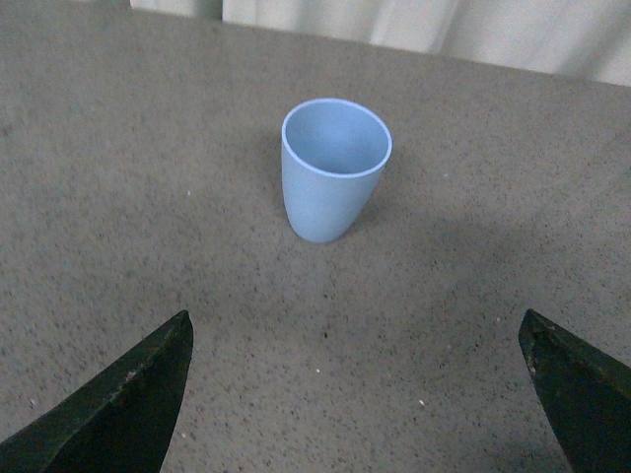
**How far off is the surface at x=332, y=103 from whoever took this picture?**
0.303 metres

**Give me the range from the camera to the surface at x=279, y=177.**
0.389 metres

**From the surface at x=295, y=269, how far is the surface at x=166, y=338?**
0.249 metres

**Which has the larger depth value, the surface at x=595, y=439 or the surface at x=295, y=269?**
the surface at x=295, y=269

**Depth check: is the surface at x=166, y=338 in front of the surface at x=36, y=343 from the camera's point of view? Write 1 for yes and 0 for no.**
1

**How far away from the viewer does the surface at x=378, y=279 sit?**
0.338 metres

